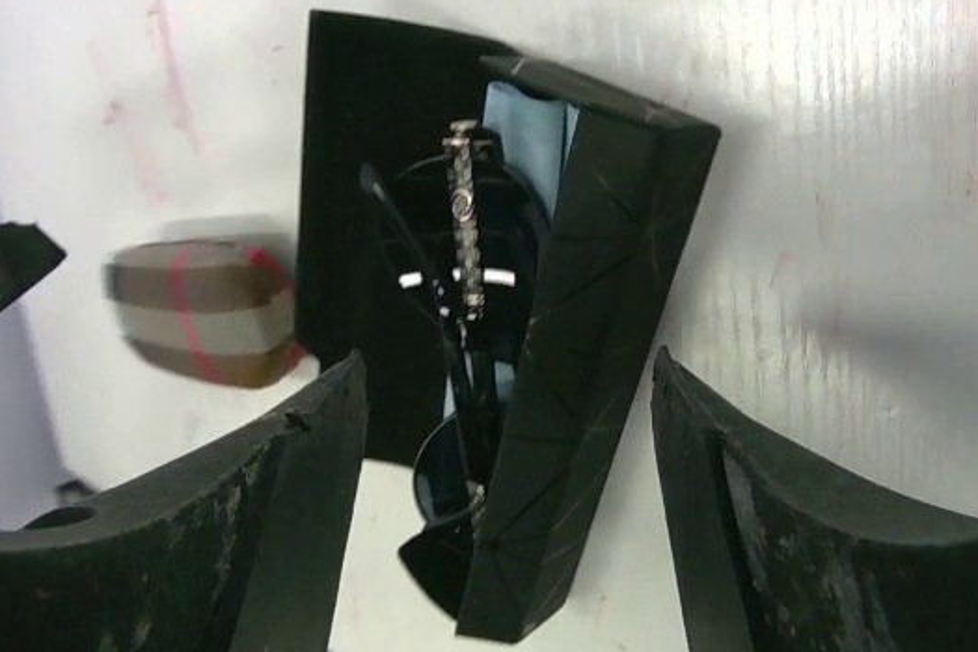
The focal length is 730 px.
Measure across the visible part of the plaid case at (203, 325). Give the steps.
Actual size ~ 6.0 cm
Edge pixels: (203, 241), (203, 379)
Size in pixels = 379 - 241 = 138 px
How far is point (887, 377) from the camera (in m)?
0.151
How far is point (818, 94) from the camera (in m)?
0.148
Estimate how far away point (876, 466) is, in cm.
15.8
